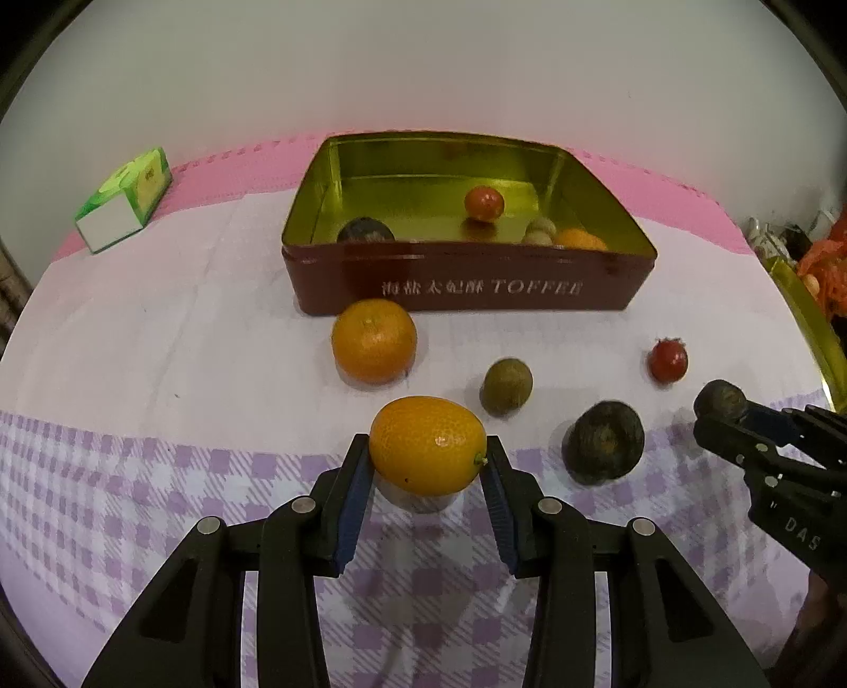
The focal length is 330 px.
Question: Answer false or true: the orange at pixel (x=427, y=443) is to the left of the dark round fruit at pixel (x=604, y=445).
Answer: true

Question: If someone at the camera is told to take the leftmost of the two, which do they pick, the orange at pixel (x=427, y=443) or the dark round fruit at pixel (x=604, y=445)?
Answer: the orange

